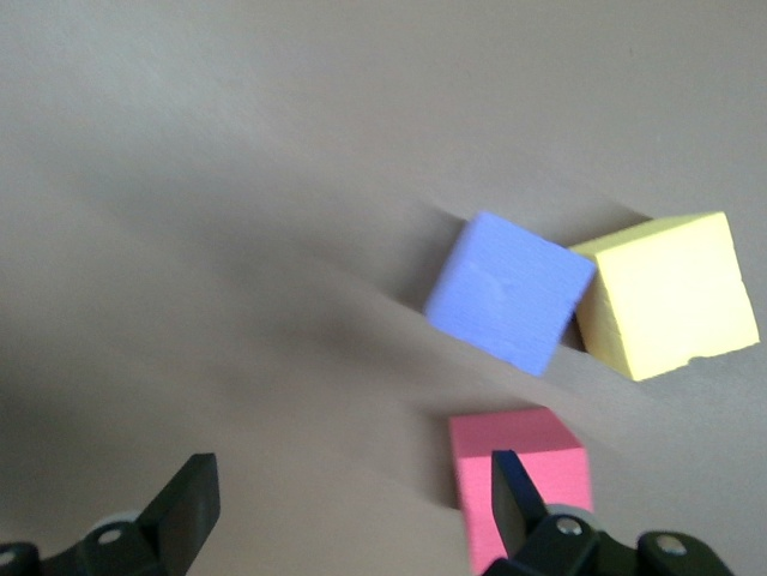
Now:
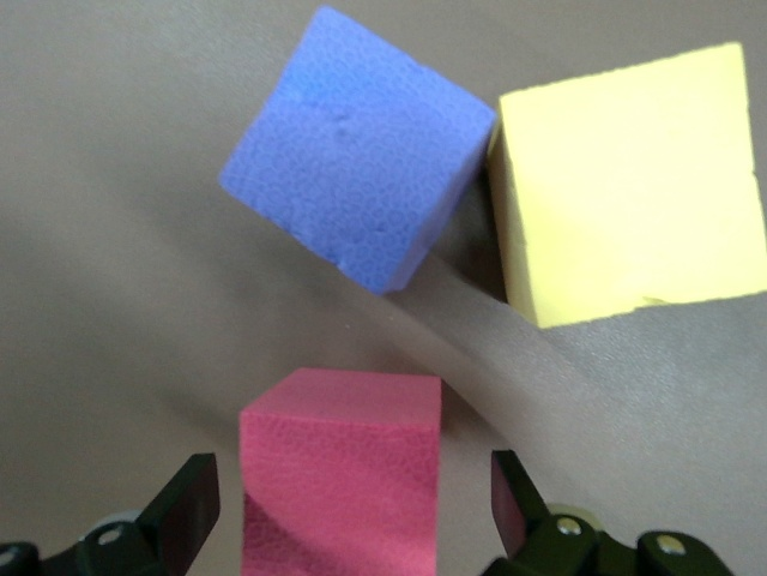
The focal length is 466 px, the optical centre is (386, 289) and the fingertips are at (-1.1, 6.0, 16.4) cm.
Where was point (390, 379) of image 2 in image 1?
[521, 417]
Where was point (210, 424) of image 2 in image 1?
[388, 466]
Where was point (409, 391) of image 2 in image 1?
[545, 425]
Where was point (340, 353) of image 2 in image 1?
[468, 398]
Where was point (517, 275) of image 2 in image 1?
[609, 348]
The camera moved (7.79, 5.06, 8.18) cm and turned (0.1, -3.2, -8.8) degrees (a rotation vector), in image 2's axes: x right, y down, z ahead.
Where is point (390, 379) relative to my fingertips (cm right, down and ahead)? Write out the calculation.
In image 1: (521, 417)
Lens distortion: small
Corrected for the turn = (521, 417) rotated by (-0.1, 3.2, 8.8) degrees = (528, 442)
Disparity in x = 528 - 390 = 138 px
Pixels from centre = 528 - 386 = 142 px
Depth = (focal length * move right - pixels from centre * move ahead) / disparity = (466 * 7.79 - 142 * 8.18) / 138 = (3630.14 - 1161.56) / 138 = 2468.58 / 138 = 17.9 cm
Right of the camera = (x - centre x) * depth / focal length = (390 - 386) * 17.9 / 466 = 0.2 cm
Down from the camera = (y - centre y) * depth / focal length = (379 - 289) * 17.9 / 466 = 3.5 cm
From the fingertips = (right, down, depth) - fingertips = (0.2, 3.5, 17.9) - (-1.1, 6.0, 16.4) = (1.3, -2.5, 1.5) cm
Between the fingers? no
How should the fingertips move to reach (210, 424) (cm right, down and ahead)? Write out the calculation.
In image 1: (388, 466)
Lens distortion: small
Corrected for the turn = (388, 466) rotated by (-0.1, 3.2, 8.8) degrees = (387, 467)
Disparity in x = 387 - 210 = 177 px
Pixels from centre = 387 - 386 = 1 px
Depth = (focal length * move right - pixels from centre * move ahead) / disparity = (466 * 7.79 - 1 * 8.18) / 177 = (3630.14 - 8.18) / 177 = 3621.96 / 177 = 20.5 cm
Right of the camera = (x - centre x) * depth / focal length = (210 - 386) * 20.5 / 466 = -7.7 cm
Down from the camera = (y - centre y) * depth / focal length = (424 - 289) * 20.5 / 466 = 5.9 cm
From the fingertips = (right, down, depth) - fingertips = (-7.7, 5.9, 20.5) - (-1.1, 6.0, 16.4) = (-6.6, -0.1, 4.1) cm
Between the fingers? no
